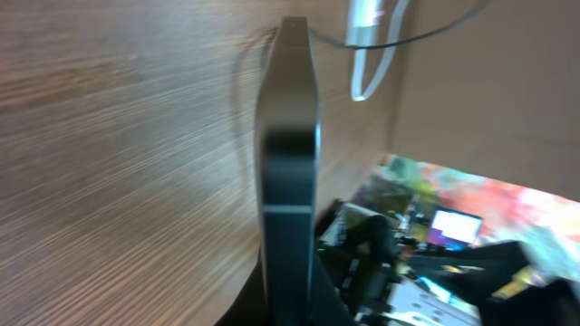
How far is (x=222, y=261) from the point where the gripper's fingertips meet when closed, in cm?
26.6

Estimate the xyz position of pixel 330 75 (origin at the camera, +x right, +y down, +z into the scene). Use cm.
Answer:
(5.8, -12.8, 42.5)

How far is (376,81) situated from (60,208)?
1.893 feet

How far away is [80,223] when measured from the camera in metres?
0.19

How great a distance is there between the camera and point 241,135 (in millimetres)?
299

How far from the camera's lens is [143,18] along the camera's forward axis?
0.18m

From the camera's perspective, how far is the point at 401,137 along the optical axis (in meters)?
0.89

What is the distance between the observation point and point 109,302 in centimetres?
22.5

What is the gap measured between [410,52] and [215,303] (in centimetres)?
75.5

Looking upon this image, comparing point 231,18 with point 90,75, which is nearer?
point 90,75

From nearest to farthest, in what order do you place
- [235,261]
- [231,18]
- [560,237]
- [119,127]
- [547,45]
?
[119,127]
[231,18]
[235,261]
[547,45]
[560,237]

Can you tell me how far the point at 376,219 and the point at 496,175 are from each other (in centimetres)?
115.7

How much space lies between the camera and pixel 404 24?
0.66 meters

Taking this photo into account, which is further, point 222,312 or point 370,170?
point 370,170

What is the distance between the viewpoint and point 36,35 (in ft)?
0.47

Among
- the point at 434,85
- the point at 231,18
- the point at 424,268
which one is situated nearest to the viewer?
the point at 424,268

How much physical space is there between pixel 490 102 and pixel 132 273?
83.2 cm

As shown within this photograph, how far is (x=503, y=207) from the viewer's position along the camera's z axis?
2070 mm

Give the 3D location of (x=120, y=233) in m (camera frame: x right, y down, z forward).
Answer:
(-0.125, 0.051, 0.216)

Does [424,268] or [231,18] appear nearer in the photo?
[424,268]

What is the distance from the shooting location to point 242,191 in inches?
12.99

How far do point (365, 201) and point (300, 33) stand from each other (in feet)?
8.38

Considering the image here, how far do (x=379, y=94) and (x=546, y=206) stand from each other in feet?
6.62

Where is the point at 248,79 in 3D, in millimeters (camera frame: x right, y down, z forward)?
(-40, -82, 282)

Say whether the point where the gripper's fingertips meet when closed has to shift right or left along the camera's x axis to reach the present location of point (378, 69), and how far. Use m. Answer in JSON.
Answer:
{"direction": "right", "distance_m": 0.181}

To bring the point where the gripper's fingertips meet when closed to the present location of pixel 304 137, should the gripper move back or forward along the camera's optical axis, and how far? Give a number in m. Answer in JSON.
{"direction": "back", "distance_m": 0.049}

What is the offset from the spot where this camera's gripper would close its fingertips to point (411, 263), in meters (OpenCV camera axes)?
(0.091, 0.040, 0.122)
